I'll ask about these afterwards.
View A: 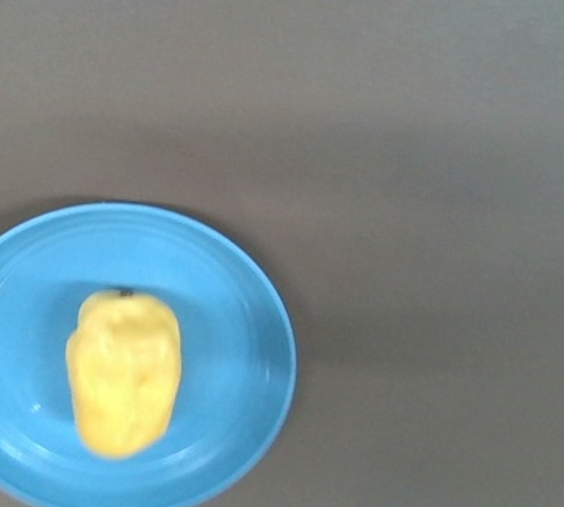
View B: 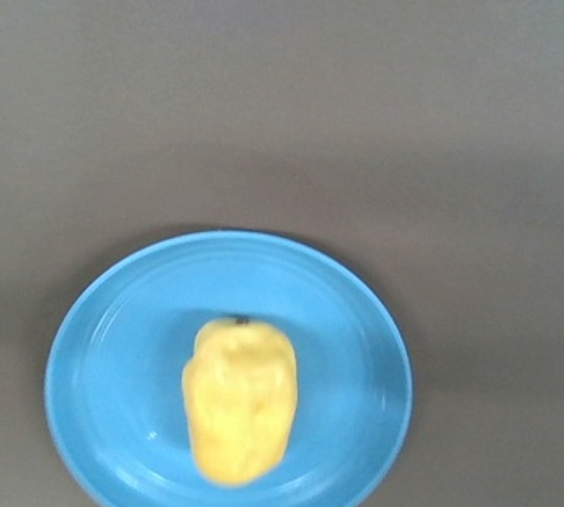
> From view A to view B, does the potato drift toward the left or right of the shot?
right
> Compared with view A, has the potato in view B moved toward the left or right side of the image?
right
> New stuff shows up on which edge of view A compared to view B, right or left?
right
